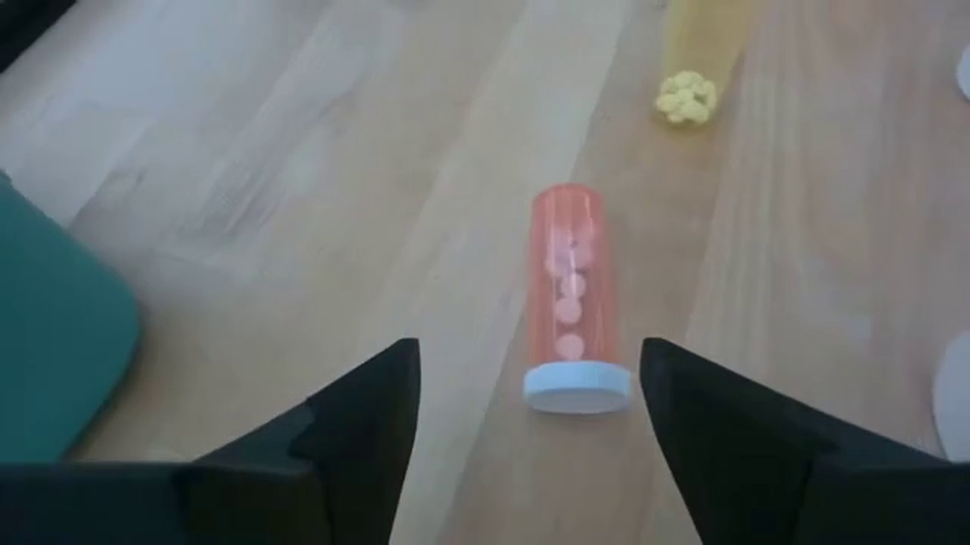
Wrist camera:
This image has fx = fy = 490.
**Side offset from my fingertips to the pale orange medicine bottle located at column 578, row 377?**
1.2 centimetres right

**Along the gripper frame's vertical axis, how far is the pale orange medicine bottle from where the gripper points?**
0.9 centimetres down

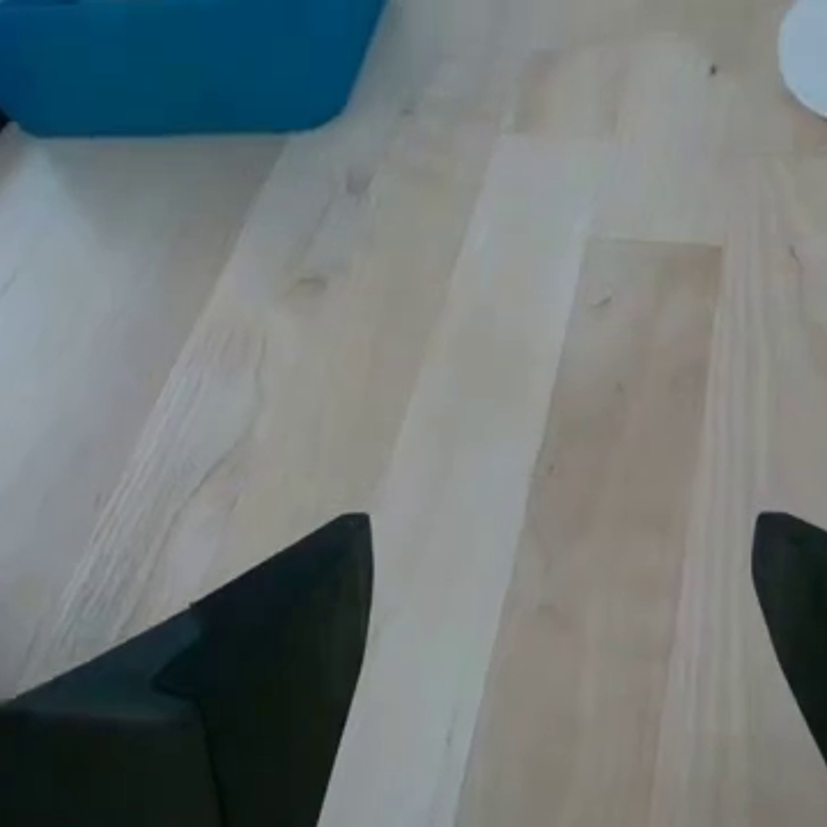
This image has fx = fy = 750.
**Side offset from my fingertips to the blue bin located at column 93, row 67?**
17.9 centimetres left

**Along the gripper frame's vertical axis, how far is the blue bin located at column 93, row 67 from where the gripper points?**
8.8 centimetres up

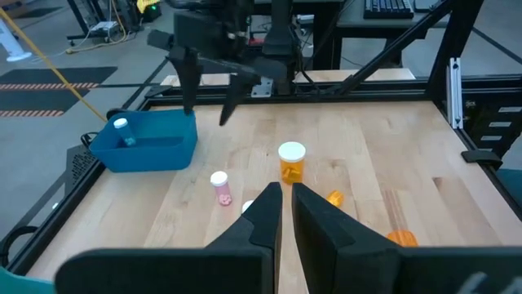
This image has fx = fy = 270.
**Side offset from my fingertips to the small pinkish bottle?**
8.1 centimetres left

